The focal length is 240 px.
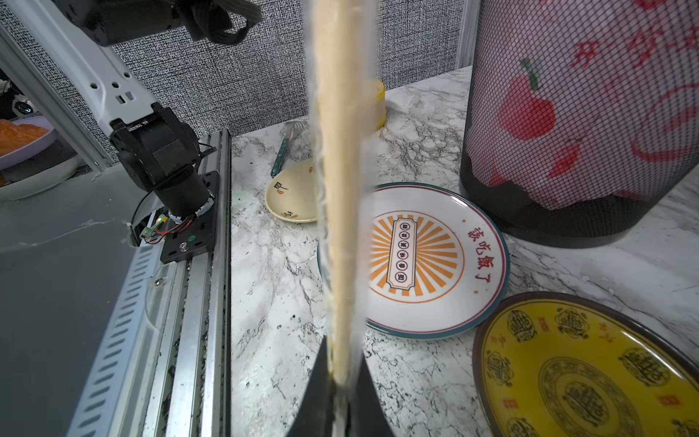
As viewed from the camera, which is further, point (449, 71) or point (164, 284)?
point (449, 71)

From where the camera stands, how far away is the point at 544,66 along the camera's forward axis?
0.609 ft

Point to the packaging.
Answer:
(315,114)

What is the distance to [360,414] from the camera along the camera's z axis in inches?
2.39

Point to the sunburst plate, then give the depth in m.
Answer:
(423, 197), 0.336 m

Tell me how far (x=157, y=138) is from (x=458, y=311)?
38.5cm

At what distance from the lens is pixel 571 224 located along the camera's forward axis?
0.250 m

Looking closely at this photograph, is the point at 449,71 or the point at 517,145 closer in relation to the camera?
the point at 517,145

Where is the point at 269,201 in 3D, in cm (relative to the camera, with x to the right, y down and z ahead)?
(-11.3, -1.7, 38.7)

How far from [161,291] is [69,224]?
320 mm

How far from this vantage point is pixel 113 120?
28.0 centimetres

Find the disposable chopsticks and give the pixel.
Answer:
[340, 170]

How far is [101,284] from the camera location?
333 millimetres

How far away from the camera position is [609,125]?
186 millimetres

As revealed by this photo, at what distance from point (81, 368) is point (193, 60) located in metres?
0.579

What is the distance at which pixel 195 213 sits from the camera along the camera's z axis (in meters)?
0.393

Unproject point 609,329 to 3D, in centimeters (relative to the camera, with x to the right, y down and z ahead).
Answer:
(21.9, 8.9, 19.8)

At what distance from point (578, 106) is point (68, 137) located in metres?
0.874

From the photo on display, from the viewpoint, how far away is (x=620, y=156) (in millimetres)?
197

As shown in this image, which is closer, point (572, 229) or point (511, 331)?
point (511, 331)
